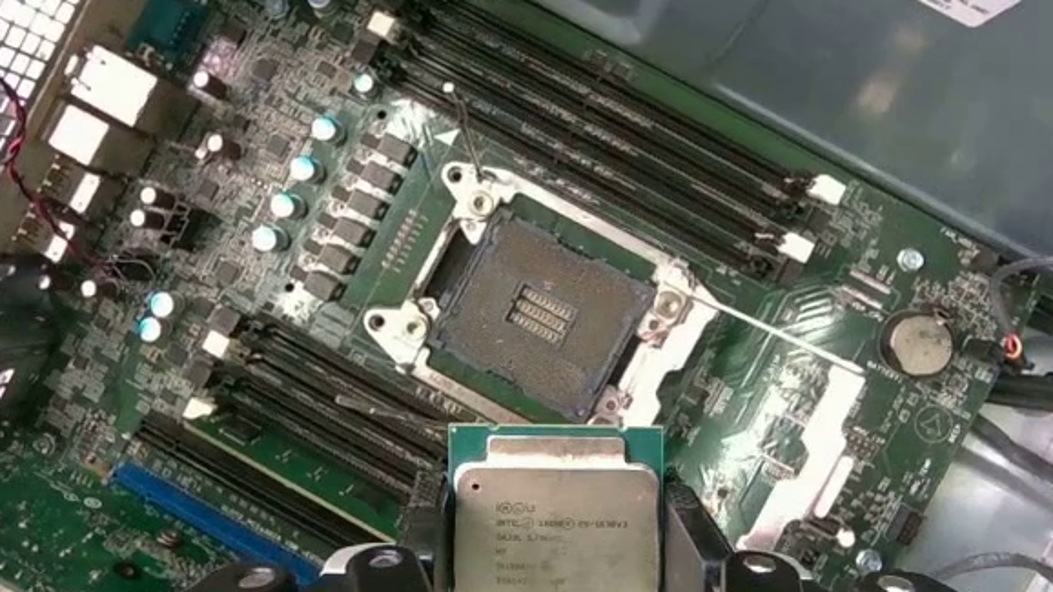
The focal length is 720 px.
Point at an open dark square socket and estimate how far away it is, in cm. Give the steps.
Pixel: (541, 312)
Edge pixels: (462, 273), (620, 357)
Size in the image = √((620 - 462)² + (357 - 273)²) = 179 px
Physical size ≈ 5.9 cm
Depth = focal length · physical size / size in the image = 720 · 5.9 / 179 = 23.7 cm
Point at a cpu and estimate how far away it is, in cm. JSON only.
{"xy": [554, 516], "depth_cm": 15.0}
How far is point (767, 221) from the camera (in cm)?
23.9
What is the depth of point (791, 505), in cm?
19.1
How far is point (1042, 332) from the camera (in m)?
0.255
